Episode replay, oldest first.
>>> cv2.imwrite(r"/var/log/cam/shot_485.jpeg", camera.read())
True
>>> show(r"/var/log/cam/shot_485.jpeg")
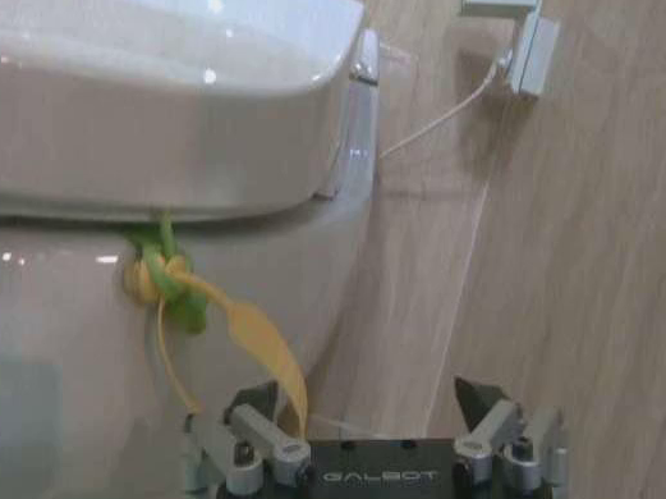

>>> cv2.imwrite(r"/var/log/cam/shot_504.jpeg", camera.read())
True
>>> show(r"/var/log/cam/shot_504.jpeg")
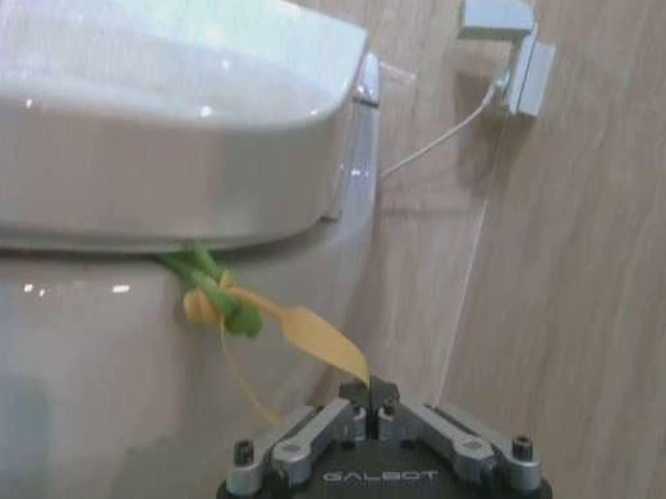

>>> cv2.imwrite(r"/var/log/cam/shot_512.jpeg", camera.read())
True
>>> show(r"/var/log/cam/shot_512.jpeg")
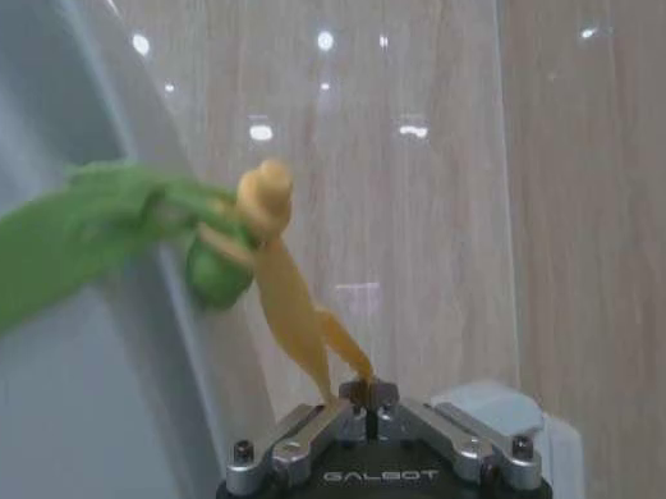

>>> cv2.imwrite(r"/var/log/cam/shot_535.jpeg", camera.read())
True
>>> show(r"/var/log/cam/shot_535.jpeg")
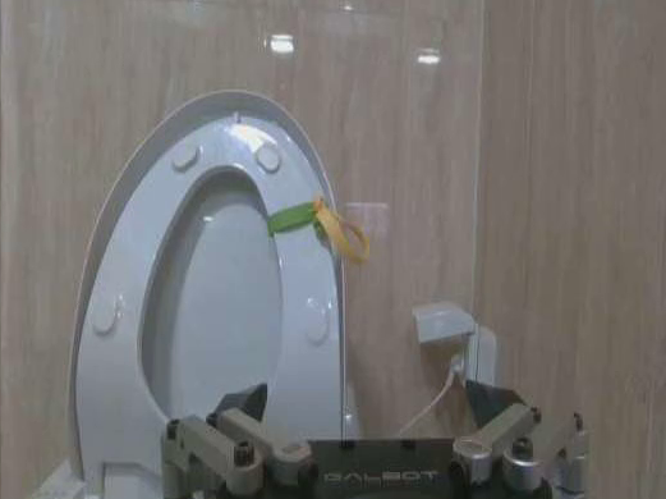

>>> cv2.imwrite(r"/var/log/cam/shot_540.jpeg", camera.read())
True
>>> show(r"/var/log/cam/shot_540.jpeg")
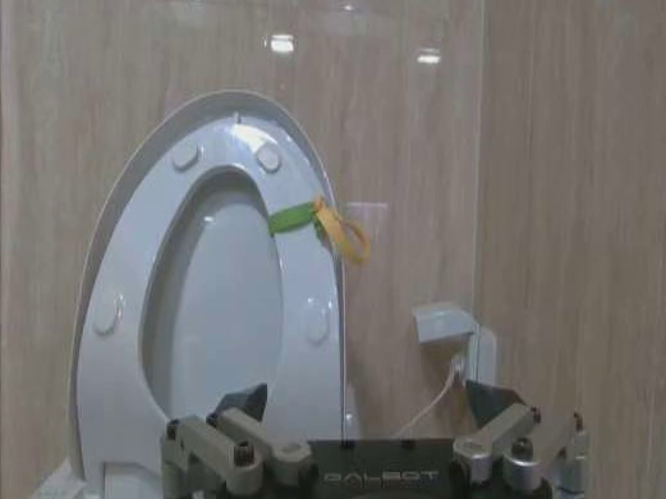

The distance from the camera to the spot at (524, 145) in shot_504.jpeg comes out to 691 mm.
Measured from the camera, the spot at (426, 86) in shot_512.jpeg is 644 mm away.
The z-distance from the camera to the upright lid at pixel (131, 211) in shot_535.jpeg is 641 mm.
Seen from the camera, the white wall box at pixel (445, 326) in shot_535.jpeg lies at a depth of 768 mm.
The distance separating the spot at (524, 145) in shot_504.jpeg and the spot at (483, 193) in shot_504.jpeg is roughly 93 mm.
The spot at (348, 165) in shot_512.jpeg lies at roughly 632 mm from the camera.
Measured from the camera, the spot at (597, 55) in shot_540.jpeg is 487 mm away.
